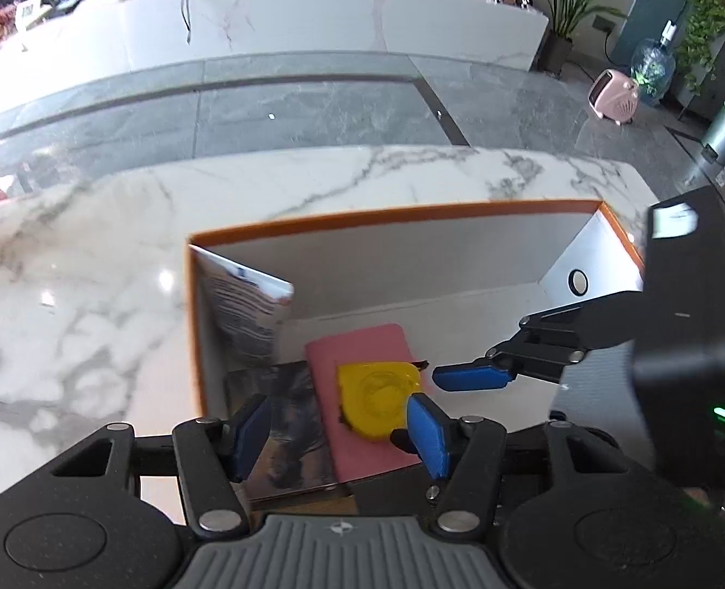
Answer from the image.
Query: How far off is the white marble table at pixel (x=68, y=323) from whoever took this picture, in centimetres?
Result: Somewhere near 24.3 cm.
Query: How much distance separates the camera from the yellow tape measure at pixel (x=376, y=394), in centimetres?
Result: Estimated at 21.9 cm.
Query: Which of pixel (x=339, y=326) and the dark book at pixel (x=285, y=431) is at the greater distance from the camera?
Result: I'd go with pixel (x=339, y=326).
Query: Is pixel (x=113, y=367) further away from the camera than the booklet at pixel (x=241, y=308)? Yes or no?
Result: Yes
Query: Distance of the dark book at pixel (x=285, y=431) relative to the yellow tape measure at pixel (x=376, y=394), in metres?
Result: They're about 0.055 m apart.
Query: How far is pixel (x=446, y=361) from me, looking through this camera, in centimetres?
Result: Looks like 26.8 cm.
